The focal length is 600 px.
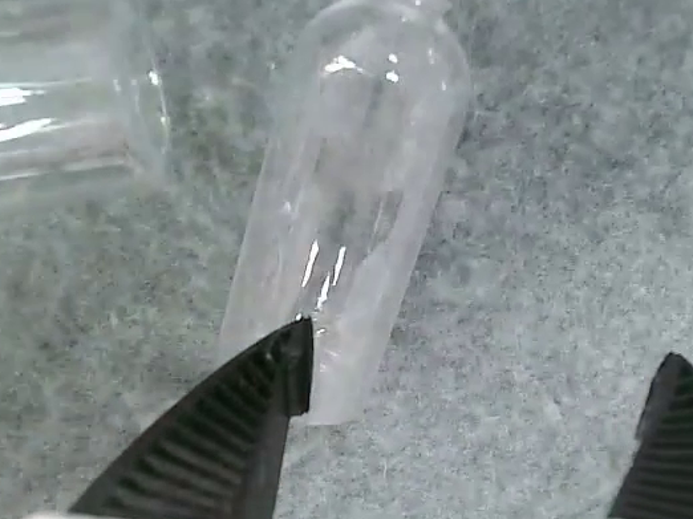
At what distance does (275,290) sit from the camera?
6.85 inches

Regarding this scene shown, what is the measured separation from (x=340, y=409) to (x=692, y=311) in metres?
0.120

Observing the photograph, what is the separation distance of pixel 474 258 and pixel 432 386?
0.147 feet

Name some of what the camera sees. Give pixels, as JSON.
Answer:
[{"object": "clear bottle", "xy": [356, 178]}]

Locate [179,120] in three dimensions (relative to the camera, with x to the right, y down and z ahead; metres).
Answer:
(-0.043, -0.036, 0.156)

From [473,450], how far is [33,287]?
0.144m

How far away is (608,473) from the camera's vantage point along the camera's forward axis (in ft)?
0.697

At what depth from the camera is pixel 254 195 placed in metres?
0.164

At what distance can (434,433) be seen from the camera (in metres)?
0.198

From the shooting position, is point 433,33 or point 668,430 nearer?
point 668,430

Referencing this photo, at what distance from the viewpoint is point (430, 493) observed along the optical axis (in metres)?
0.206

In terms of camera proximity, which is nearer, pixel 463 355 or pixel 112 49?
pixel 112 49

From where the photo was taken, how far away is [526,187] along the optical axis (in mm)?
173

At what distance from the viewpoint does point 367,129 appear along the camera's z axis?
6.33 inches

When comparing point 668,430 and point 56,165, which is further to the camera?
point 56,165

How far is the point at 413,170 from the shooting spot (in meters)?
0.166

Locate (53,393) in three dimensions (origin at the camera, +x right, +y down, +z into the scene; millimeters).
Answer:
(-83, 38, 176)

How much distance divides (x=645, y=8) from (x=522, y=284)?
8.5 cm
